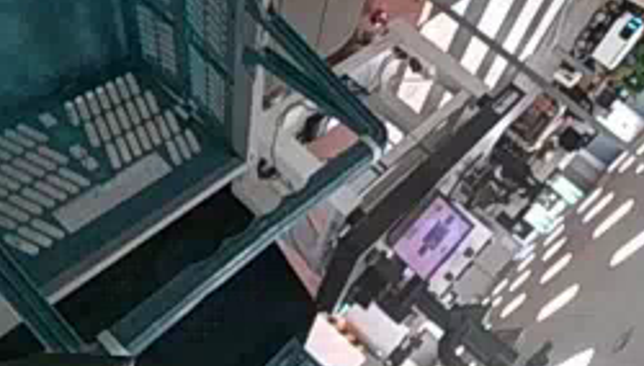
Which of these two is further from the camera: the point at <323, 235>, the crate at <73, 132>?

The point at <323, 235> is further.

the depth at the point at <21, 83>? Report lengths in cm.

It's roughly 47.7 centimetres from the lens.

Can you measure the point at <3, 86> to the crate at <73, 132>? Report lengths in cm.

approx 5.9 centimetres

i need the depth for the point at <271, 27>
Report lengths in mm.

I'd say 347 millimetres.

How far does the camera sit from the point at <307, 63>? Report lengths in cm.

Around 34.5 centimetres.

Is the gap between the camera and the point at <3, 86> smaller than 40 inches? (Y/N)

Y

